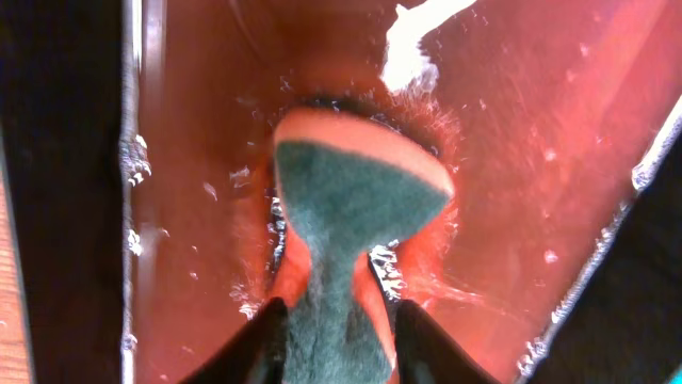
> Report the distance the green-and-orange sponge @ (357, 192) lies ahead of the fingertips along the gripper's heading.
0.007 metres
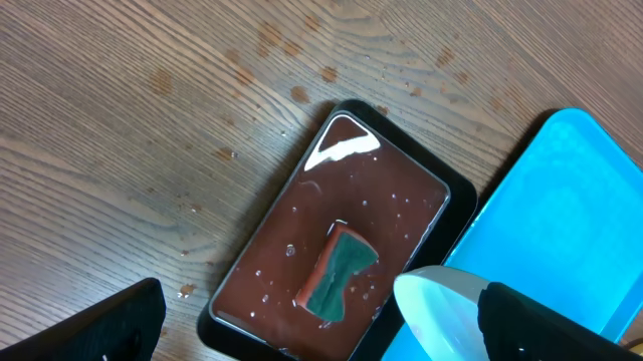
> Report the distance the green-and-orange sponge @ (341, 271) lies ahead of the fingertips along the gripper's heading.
0.197 metres
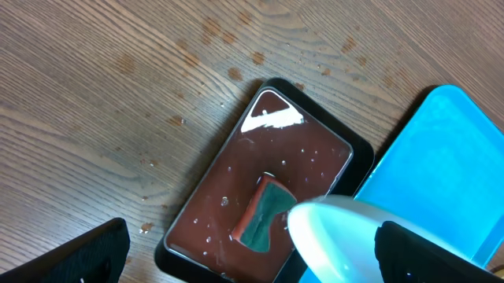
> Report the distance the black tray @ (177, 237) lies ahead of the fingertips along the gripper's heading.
0.172 metres
